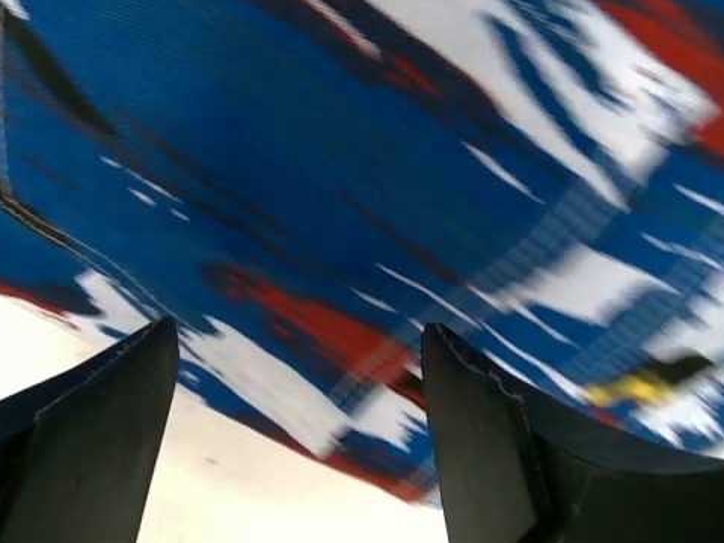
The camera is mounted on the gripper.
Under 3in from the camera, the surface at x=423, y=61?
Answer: No.
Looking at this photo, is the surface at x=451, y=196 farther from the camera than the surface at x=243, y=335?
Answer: No.
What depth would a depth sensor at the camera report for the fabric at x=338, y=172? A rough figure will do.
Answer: ~7in.
